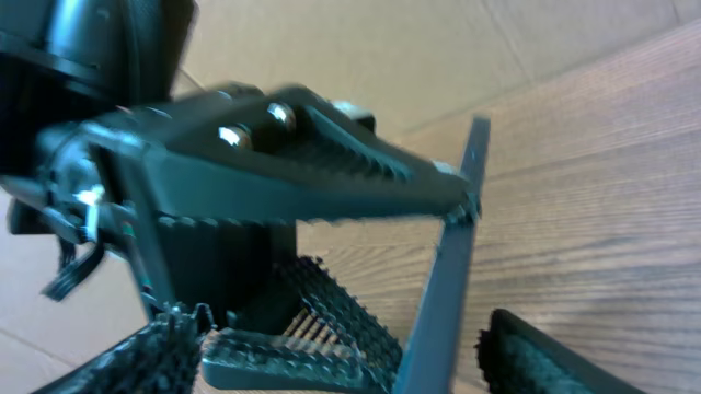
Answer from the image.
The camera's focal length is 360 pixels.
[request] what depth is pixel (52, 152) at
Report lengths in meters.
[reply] 0.143 m
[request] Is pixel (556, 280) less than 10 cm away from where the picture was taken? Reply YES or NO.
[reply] NO
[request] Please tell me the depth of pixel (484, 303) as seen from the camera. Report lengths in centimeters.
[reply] 28.9 cm
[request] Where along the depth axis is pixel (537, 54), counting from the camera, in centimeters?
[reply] 43.9 cm
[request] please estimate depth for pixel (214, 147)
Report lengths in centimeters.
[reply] 8.5 cm
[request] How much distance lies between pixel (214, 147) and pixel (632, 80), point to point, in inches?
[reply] 16.1 in
